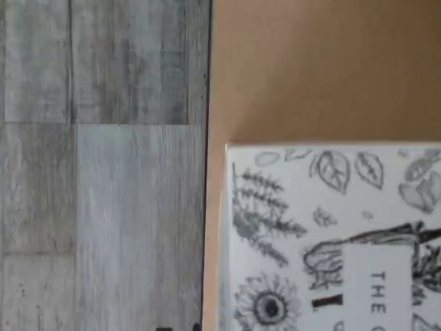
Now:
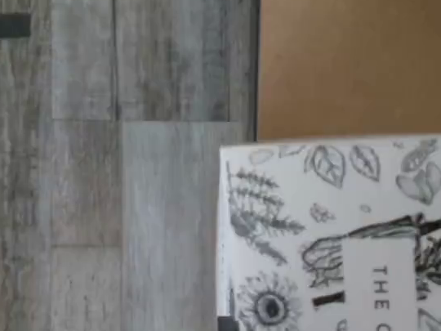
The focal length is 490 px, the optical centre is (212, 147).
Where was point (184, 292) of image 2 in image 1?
[141, 301]
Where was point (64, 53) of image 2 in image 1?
[18, 54]
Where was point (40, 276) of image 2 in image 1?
out of view
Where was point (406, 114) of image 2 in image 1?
[359, 116]
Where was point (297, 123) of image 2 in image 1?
[248, 125]
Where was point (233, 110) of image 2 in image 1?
[191, 113]
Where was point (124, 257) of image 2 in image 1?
[78, 265]
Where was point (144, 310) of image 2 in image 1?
[99, 320]
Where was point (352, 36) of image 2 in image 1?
[304, 36]
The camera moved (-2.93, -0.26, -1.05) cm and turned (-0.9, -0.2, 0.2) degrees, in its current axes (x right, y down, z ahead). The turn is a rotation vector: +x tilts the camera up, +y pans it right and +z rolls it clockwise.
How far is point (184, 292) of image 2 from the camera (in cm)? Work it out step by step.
In image 1: (141, 301)
Lens distortion: small
Without the rotation = (141, 301) rotated by (0.9, 0.2, -0.2) degrees = (144, 293)
Parallax in x = 144 − 184 = -40 px
Pixels from centre = 144 − 212 = -68 px
Depth = (focal length × move right − pixels from centre × move ahead) / parallax = (490 × (-2.93) − (-68) × (-1.05)) / (-40) = (-1435.7 − 71.4) / (-40) = -1507.1 / (-40) = 37.7 cm
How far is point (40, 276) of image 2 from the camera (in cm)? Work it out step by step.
In image 1: out of view, so can't triangulate
Estimated depth ≈ 37.7 cm
